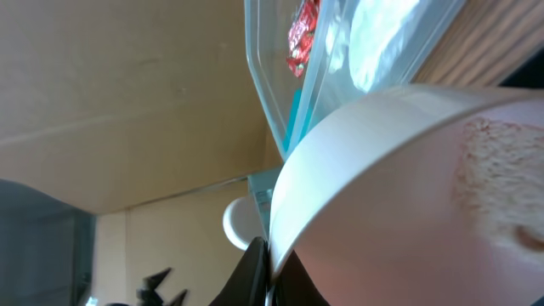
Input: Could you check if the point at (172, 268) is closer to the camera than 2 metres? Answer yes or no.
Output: yes
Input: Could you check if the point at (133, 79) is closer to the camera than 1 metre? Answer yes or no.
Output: yes
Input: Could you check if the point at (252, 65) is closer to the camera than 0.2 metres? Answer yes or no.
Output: no
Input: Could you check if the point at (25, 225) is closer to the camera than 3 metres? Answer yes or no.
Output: yes
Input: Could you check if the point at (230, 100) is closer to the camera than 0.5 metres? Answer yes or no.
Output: no
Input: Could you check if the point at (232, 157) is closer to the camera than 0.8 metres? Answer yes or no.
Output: no
